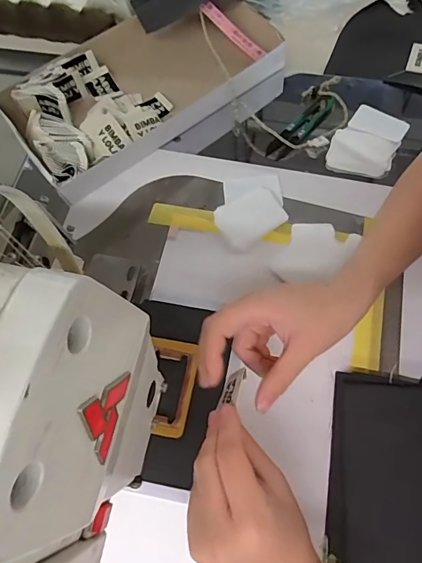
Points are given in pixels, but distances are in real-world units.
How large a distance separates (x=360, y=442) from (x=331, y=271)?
6.12 inches

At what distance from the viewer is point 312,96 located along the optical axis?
1.578 ft

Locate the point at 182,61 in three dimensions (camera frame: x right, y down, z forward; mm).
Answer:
(-34, -267, 501)

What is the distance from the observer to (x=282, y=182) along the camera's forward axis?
0.444 meters

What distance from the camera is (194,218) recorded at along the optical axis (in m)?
0.437

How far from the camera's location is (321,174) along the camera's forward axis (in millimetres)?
447

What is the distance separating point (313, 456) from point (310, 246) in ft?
0.632

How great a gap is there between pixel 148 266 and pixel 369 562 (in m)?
0.309

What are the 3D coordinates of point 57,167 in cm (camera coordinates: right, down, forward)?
(-15.7, -11.8, 43.8)

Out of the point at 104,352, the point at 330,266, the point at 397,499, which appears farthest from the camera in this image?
the point at 330,266

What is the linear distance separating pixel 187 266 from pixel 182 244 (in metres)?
0.024

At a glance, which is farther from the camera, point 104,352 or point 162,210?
point 162,210

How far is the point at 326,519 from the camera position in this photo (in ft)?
1.082

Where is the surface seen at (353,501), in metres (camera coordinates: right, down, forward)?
(0.115, 0.176, 0.336)

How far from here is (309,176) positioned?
44.5cm

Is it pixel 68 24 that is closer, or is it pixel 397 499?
pixel 397 499

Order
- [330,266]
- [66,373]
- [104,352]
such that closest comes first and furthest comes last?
[66,373] < [104,352] < [330,266]

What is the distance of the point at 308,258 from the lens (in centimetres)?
41.1

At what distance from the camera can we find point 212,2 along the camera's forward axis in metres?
0.499

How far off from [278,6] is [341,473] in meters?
0.512

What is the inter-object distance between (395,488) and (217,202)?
30.8cm

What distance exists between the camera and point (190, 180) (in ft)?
1.493

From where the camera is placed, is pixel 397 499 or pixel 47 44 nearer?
pixel 397 499
